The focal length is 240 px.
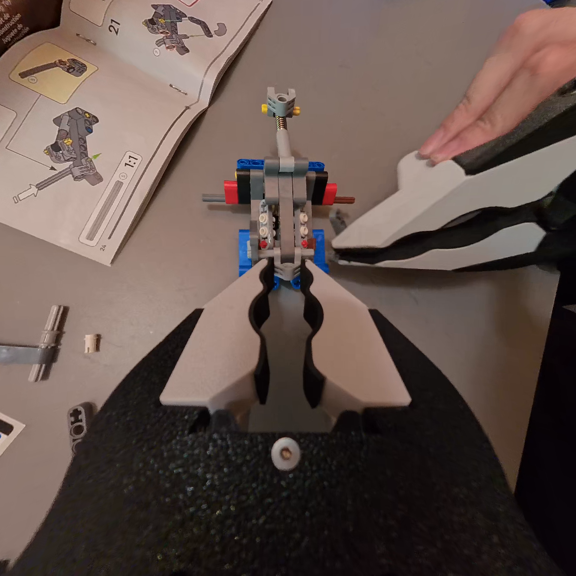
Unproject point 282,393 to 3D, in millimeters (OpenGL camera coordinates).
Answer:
(-3, -68, -157)

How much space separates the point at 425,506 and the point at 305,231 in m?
0.129

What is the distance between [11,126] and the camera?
13.9cm

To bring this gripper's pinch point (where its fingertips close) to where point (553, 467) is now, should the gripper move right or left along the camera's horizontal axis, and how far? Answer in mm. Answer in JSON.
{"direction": "right", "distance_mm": 203}

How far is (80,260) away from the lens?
0.466 feet

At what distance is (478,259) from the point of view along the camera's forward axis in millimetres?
134

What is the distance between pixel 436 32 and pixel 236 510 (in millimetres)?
429

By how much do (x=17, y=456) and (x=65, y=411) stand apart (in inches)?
1.01

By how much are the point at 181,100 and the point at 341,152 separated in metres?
0.127

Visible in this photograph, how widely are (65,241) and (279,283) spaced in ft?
0.425

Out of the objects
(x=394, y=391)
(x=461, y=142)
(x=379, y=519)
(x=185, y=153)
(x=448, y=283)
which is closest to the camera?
(x=379, y=519)

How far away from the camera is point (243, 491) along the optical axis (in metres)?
0.045

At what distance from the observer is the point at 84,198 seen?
0.474ft

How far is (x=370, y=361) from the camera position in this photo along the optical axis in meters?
0.075

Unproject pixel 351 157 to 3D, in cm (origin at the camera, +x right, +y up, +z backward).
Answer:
(5.4, 11.2, -20.6)

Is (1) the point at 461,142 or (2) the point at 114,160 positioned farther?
(2) the point at 114,160

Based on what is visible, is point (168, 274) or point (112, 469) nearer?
point (112, 469)

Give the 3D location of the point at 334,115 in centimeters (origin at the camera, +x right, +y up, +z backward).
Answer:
(4.1, 15.0, -21.0)

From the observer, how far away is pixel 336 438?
0.053 metres

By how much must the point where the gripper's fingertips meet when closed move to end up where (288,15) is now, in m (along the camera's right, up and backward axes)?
(0.000, 0.231, -0.065)

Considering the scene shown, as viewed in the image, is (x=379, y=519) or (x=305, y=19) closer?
(x=379, y=519)

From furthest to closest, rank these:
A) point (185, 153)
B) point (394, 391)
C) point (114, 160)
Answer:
point (185, 153), point (114, 160), point (394, 391)

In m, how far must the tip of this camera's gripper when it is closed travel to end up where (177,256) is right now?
0.072

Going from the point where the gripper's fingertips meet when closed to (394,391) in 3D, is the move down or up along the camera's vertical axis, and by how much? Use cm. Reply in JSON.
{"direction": "down", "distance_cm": 4.3}

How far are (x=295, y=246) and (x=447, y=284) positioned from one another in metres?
0.147

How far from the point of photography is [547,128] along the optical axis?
0.276 feet

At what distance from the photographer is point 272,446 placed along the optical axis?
2.01 inches
